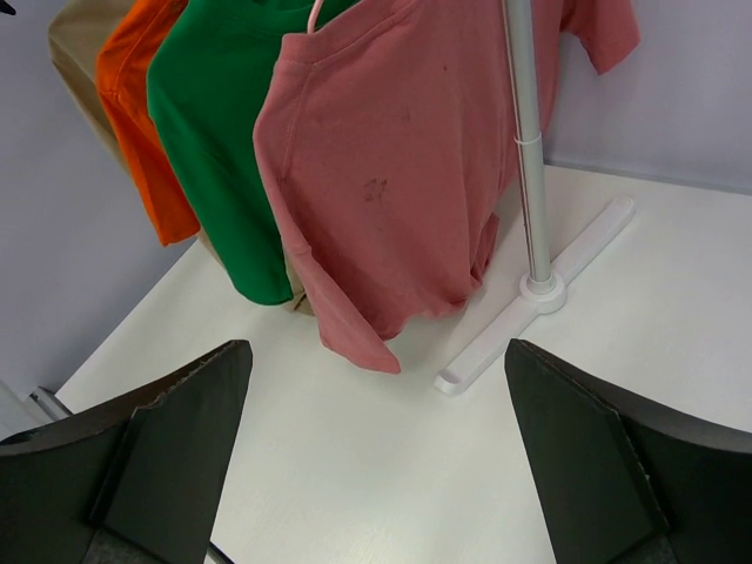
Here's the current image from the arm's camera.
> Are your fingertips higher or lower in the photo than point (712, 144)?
lower
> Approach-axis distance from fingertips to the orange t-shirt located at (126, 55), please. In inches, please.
~13.9 in
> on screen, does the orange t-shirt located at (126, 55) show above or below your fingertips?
above
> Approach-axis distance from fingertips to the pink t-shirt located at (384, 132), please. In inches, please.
~10.0 in
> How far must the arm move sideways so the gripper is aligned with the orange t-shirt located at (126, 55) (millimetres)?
left: 231 mm
